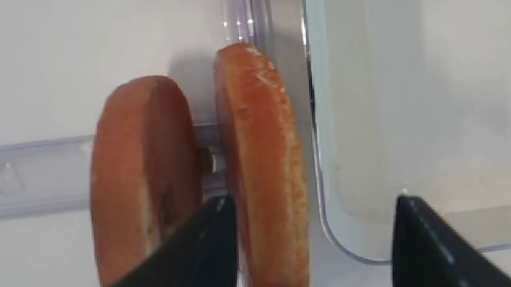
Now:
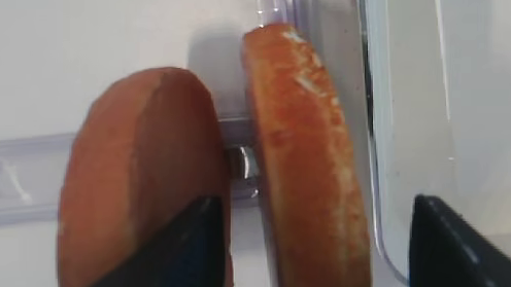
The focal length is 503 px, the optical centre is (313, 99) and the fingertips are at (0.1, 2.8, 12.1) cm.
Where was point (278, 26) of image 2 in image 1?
[243, 44]
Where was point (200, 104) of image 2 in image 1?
[181, 107]
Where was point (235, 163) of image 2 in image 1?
[205, 159]
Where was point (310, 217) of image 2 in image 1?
[266, 163]
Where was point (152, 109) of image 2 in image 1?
[153, 100]
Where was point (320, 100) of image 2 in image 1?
[273, 89]
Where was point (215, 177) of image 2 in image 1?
[191, 168]
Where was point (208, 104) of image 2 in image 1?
[186, 109]
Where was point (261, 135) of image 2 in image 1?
[231, 112]
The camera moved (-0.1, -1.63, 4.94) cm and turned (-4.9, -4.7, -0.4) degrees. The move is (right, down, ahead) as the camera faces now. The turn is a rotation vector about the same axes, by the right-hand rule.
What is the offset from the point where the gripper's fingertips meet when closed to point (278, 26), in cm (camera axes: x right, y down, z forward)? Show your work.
Match in image 1: (243, 44)
Lens distortion: small
Corrected for the turn = (243, 44) rotated by (4.9, 4.7, 0.4) degrees = (285, 0)
Shift in y = 0 - 26 = -26 px
Pixels from centre = 0 - 99 = -99 px
Depth = (focal length * move down - pixels from centre * move ahead) / shift = (503 * (-1.63) - (-99) * 4.94) / (-26) = (-819.89 - (-489.06)) / (-26) = -330.83 / (-26) = 12.7 cm
Right of the camera = (x - centre x) * depth / focal length = (278 - 313) * 12.7 / 503 = -0.9 cm
Down from the camera = (y - centre y) * depth / focal length = (26 - 99) * 12.7 / 503 = -1.8 cm
Offset = (right, down, depth) - fingertips = (-0.9, -1.8, 12.7) - (0.1, 2.8, 12.1) = (-1.0, -4.6, 0.6) cm
Between the fingers? no
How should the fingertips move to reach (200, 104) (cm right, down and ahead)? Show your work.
Match in image 1: (181, 107)
Lens distortion: small
Corrected for the turn = (181, 107) rotated by (4.9, 4.7, 0.4) degrees = (224, 63)
Shift in y = 63 - 104 = -41 px
Pixels from centre = 63 - 99 = -36 px
Depth = (focal length * move down - pixels from centre * move ahead) / shift = (503 * (-1.63) - (-36) * 4.94) / (-41) = (-819.89 - (-177.84)) / (-41) = -642.05 / (-41) = 15.7 cm
Right of the camera = (x - centre x) * depth / focal length = (200 - 313) * 15.7 / 503 = -3.5 cm
Down from the camera = (y - centre y) * depth / focal length = (104 - 99) * 15.7 / 503 = 0.2 cm
Offset = (right, down, depth) - fingertips = (-3.5, 0.2, 15.7) - (0.1, 2.8, 12.1) = (-3.6, -2.6, 3.6) cm
Between the fingers? no
